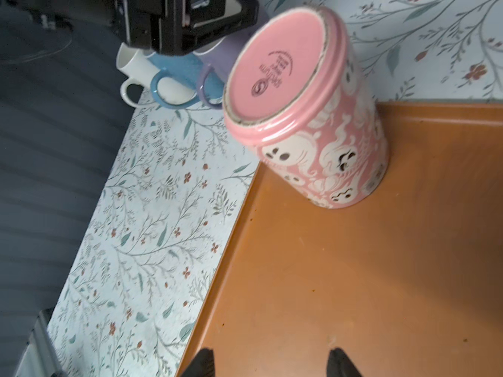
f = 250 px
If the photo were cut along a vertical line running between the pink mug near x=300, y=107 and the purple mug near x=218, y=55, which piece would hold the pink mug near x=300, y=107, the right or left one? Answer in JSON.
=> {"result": "right"}
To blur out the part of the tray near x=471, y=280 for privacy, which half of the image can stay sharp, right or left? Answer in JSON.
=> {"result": "left"}
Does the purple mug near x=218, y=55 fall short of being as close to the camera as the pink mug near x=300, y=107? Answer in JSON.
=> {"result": "yes"}
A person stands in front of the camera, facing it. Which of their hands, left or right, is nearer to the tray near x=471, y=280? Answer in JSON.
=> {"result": "left"}
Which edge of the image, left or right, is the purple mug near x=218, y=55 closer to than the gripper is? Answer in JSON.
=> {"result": "left"}
